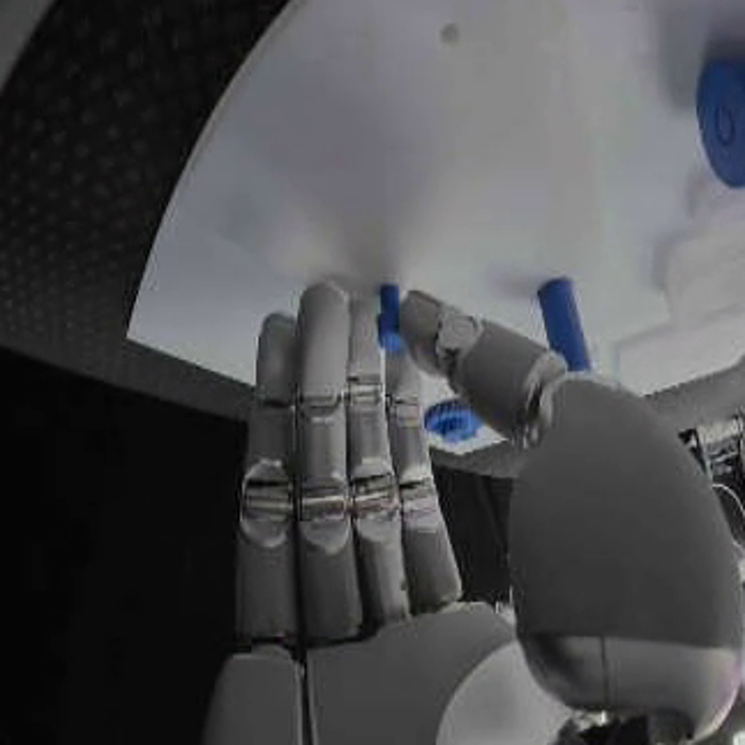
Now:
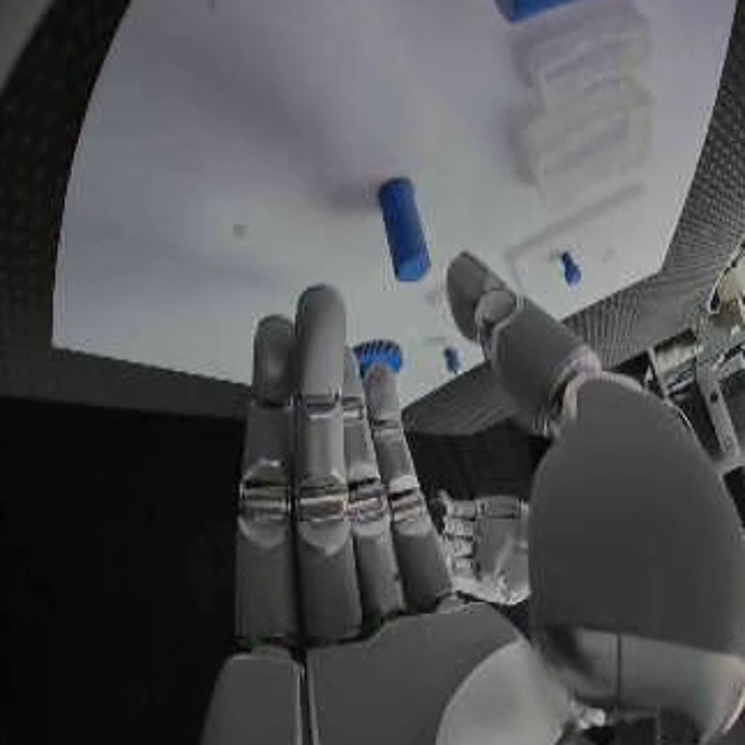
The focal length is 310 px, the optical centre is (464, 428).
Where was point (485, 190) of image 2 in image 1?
[622, 292]
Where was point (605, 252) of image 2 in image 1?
[699, 349]
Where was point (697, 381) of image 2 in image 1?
[740, 457]
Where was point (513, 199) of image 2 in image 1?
[641, 302]
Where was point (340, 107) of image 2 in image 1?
[529, 190]
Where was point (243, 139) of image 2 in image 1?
[418, 190]
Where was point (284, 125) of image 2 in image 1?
[467, 190]
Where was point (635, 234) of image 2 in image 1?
[727, 338]
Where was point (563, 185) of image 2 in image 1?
[686, 297]
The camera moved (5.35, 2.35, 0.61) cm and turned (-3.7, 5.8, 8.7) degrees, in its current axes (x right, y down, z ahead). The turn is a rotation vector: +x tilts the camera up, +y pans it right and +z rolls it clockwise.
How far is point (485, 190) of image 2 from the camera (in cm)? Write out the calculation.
In image 1: (622, 292)
Lens distortion: too large to triangulate
Depth ≈ 16.0 cm
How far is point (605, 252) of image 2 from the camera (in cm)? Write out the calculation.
In image 1: (699, 349)
Lens distortion: too large to triangulate
Depth ≈ 24.8 cm
